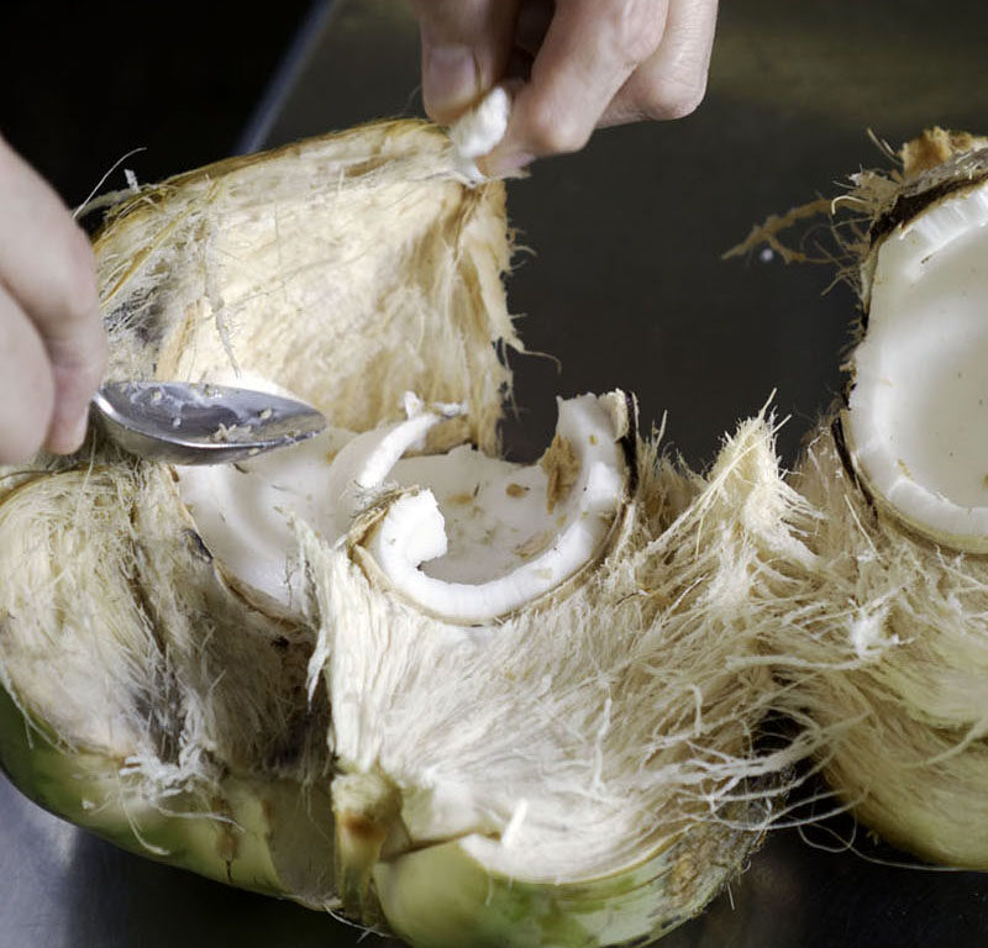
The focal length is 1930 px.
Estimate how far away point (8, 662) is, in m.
0.471
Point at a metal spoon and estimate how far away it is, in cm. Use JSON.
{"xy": [200, 421], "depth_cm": 50.5}
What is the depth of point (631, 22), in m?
0.490
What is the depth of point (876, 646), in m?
0.465
